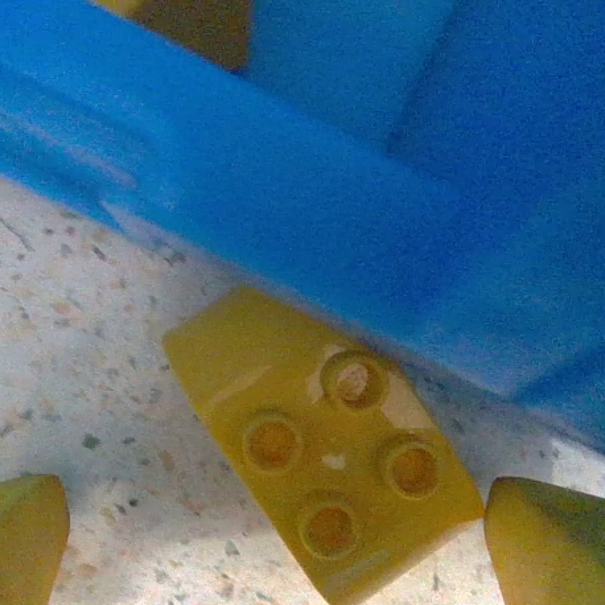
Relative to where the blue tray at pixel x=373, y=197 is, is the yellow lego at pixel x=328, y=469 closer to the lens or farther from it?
farther
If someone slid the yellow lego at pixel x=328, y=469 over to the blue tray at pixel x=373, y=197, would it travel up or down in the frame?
up
